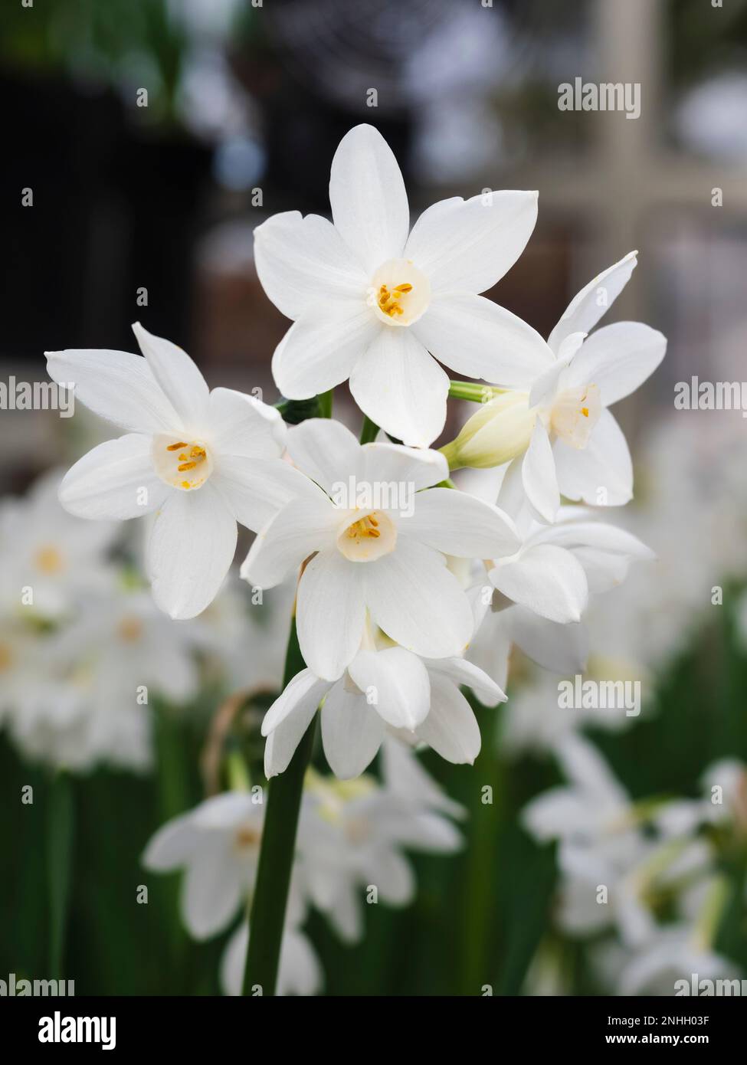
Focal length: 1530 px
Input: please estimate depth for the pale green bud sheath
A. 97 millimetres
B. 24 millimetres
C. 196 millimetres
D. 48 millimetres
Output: C
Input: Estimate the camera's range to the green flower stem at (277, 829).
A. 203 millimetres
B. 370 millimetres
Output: A
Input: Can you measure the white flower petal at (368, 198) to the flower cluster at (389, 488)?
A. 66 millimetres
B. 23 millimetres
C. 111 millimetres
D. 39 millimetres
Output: D
